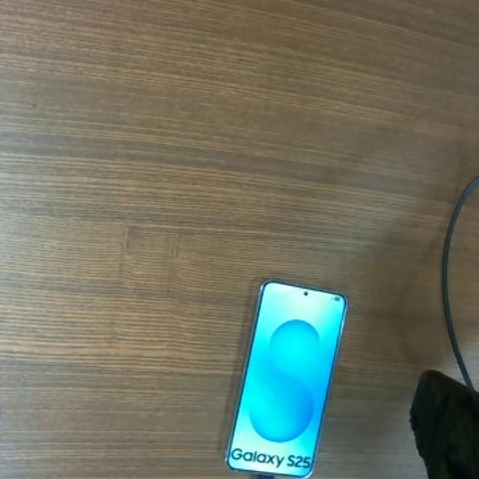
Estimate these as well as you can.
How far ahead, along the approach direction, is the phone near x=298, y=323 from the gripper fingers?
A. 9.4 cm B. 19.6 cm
B
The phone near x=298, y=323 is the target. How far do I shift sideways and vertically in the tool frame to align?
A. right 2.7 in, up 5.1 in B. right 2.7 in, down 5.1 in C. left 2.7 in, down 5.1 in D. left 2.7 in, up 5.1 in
B
